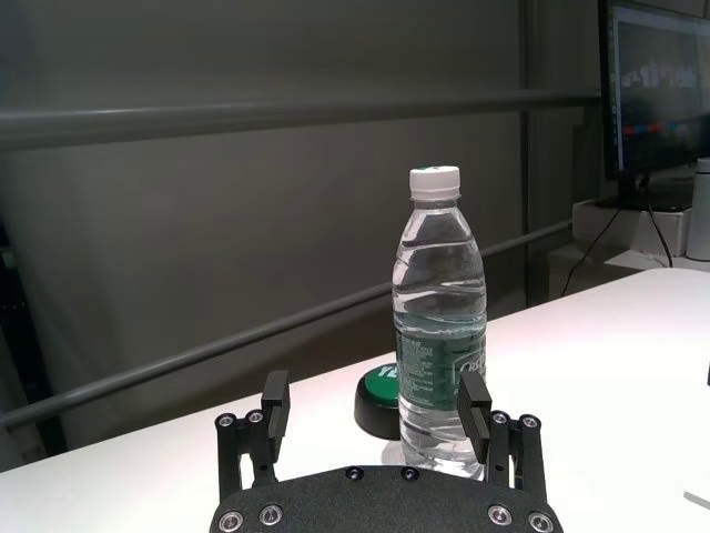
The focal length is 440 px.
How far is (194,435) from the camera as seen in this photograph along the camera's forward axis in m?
0.403

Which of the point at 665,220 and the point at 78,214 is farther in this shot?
the point at 665,220

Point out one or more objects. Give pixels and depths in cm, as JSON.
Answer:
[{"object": "monitor", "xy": [660, 88], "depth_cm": 97.0}]

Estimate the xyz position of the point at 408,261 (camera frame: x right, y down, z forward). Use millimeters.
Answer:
(38, -3, 286)

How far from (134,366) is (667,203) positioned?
1231 millimetres

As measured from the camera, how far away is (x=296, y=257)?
950mm

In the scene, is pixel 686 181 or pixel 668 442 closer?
pixel 668 442

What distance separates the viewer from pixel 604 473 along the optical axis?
31.3 centimetres

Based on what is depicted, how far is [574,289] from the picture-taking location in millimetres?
1078

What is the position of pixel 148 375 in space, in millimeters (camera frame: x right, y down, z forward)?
(-293, 158, 623)

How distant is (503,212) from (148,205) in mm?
991

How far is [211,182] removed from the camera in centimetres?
82.0

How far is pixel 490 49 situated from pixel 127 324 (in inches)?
43.95

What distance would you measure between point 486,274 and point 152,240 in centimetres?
97.4

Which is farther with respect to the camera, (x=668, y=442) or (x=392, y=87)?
(x=392, y=87)

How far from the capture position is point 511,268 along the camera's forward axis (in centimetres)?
142.5

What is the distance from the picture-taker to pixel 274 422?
0.484 feet

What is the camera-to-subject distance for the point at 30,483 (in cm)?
35.9
